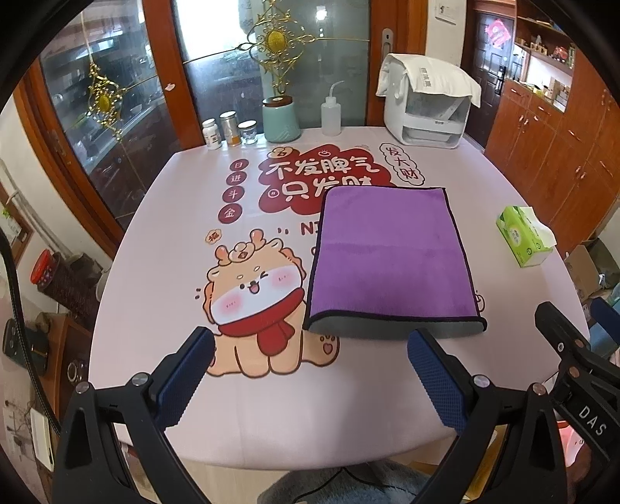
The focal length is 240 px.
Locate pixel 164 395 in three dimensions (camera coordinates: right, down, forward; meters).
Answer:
(-0.049, 0.045, 0.061)

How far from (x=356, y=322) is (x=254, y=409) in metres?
0.191

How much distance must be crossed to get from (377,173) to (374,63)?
17.11 inches

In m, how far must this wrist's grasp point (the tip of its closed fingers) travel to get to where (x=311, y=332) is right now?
0.211

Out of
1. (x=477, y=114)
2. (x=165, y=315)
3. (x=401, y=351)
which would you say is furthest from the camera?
(x=477, y=114)

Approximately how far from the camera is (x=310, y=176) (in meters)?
0.557

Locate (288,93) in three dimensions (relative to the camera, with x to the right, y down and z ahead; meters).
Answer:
(-0.065, -0.570, 0.658)

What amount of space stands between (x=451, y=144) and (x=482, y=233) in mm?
413

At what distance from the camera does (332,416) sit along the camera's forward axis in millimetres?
269

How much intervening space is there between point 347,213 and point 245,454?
458 millimetres

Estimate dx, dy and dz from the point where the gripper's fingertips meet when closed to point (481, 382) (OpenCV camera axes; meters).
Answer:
(0.064, 0.009, -0.069)

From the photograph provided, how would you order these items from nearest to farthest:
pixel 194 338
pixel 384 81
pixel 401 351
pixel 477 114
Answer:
pixel 194 338 → pixel 401 351 → pixel 384 81 → pixel 477 114

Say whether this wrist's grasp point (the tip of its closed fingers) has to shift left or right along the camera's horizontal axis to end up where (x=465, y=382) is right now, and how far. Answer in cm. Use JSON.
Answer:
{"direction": "right", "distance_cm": 5.7}

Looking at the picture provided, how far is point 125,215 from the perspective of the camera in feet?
3.389

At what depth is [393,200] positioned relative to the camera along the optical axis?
0.486 m

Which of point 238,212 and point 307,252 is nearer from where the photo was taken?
point 307,252

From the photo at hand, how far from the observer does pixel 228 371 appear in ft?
1.014

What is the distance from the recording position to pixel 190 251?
0.443 metres

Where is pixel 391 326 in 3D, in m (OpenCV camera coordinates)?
(0.119, 0.091, 0.319)

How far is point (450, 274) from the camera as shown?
375 mm

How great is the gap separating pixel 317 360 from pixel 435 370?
0.839 feet

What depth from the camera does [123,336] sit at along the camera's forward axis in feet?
1.102

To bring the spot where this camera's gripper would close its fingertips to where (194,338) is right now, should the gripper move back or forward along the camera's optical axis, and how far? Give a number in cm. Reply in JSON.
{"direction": "back", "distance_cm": 3.7}

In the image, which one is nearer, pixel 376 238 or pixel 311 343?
pixel 311 343

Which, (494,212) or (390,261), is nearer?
(390,261)

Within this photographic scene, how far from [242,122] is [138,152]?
820 mm

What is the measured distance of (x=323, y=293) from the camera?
37.1cm
